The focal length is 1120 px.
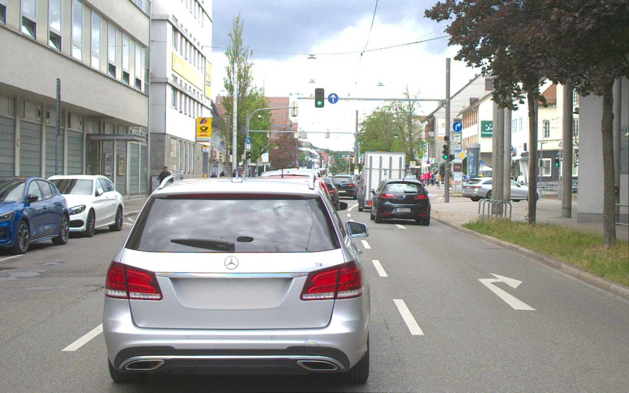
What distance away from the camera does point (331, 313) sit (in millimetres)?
6944

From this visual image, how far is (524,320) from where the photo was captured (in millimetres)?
12130

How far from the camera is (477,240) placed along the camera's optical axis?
2708 centimetres

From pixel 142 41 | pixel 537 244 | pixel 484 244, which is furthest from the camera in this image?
pixel 142 41

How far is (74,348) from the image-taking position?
9810mm

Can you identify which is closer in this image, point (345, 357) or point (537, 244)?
point (345, 357)

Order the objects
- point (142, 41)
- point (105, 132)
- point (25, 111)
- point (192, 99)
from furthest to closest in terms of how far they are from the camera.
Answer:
point (192, 99) > point (142, 41) > point (105, 132) > point (25, 111)

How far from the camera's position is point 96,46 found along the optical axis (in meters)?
42.9

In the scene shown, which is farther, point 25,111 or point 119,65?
point 119,65

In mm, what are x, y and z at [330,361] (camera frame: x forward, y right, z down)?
(6930, 114, 1034)

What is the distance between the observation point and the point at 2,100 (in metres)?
33.7

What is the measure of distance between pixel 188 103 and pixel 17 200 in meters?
48.4

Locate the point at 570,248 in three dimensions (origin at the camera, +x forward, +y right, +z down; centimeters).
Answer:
(2147, 493, 106)

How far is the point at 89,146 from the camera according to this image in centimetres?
4574

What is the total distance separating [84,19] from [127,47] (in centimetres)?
850

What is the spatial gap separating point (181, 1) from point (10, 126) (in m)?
31.9

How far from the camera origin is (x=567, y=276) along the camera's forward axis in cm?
1784

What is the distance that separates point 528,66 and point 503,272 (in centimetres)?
1023

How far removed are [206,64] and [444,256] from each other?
58.4 metres

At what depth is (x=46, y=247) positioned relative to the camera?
2277cm

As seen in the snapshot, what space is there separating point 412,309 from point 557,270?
7158 mm

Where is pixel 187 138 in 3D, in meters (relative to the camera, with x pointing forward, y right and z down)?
(68.37, -7.61, -3.26)
